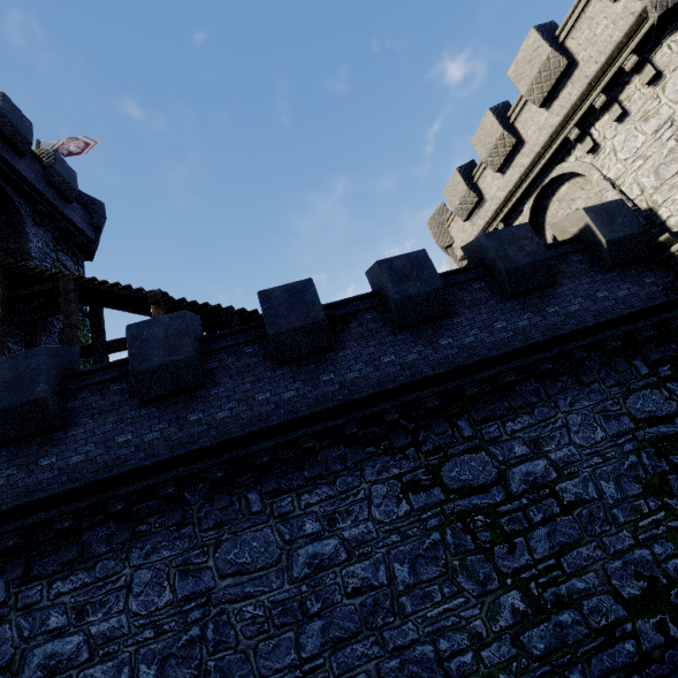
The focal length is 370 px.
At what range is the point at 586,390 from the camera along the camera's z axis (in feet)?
29.4

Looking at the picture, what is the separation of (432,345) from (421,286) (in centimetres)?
147

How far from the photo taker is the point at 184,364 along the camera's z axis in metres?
8.05

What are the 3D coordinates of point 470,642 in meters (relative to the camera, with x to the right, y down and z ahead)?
(2.51, 5.82, 6.84)

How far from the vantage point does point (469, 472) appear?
812 cm

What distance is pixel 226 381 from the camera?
838 centimetres

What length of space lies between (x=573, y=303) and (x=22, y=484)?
13.1 m

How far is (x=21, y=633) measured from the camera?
268 inches

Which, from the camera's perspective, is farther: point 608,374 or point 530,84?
point 530,84

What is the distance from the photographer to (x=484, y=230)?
15.8 m

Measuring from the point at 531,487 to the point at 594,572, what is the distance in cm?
192

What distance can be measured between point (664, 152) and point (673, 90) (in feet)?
4.62

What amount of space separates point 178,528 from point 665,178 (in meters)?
14.7

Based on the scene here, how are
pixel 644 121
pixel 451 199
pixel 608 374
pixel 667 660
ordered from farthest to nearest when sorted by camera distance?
pixel 451 199, pixel 644 121, pixel 608 374, pixel 667 660

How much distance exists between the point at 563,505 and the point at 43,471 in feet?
36.0

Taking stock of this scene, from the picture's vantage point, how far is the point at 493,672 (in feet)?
21.8

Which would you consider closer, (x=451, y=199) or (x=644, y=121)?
(x=644, y=121)

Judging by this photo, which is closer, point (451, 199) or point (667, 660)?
point (667, 660)

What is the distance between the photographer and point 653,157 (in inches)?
392

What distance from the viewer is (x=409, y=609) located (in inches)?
278

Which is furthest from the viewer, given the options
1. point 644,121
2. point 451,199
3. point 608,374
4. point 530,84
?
point 451,199

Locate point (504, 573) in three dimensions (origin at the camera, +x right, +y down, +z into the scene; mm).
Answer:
(3386, 4797, 7320)

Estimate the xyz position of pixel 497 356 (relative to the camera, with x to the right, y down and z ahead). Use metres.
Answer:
(3.81, 0.42, 8.73)
